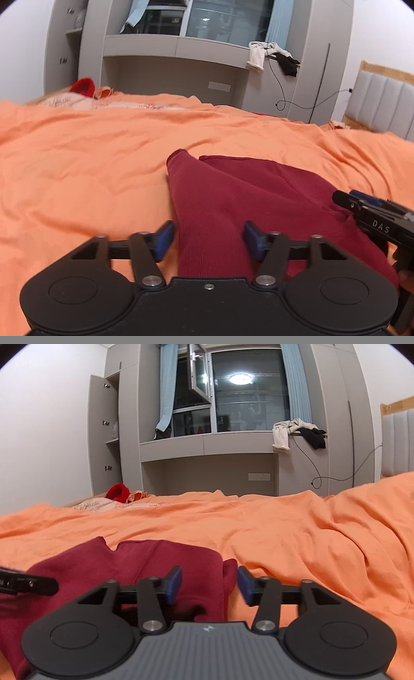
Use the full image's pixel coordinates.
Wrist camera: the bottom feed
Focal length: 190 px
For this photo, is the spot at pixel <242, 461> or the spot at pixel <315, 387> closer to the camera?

The spot at pixel <315, 387>

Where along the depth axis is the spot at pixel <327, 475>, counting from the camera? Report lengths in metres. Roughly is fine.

1.5 metres

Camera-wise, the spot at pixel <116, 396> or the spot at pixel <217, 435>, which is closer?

The spot at pixel <217, 435>

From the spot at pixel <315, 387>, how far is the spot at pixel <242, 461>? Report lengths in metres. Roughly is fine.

1.2 metres

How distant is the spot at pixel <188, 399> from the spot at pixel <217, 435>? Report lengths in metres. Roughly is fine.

1.1 metres

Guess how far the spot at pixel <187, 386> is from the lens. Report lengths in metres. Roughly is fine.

2.0 metres

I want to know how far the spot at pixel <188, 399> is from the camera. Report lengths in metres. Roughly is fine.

2.1 metres

